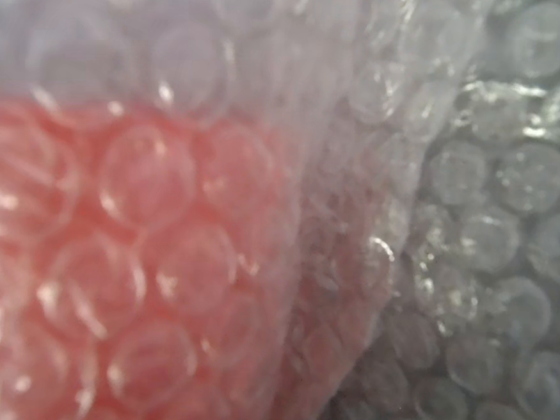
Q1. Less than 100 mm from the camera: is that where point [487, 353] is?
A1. Yes.

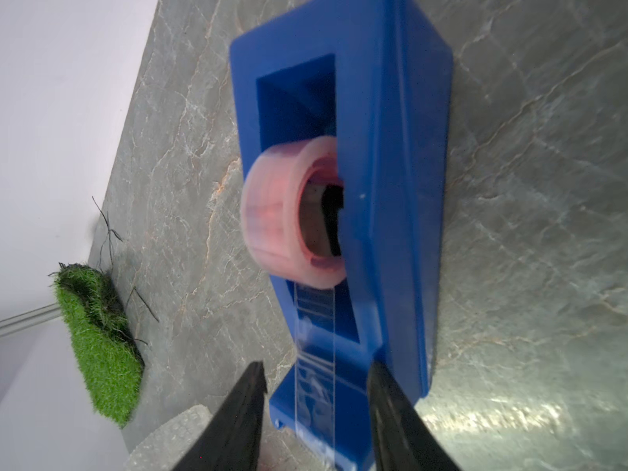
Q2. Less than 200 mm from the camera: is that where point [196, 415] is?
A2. No.

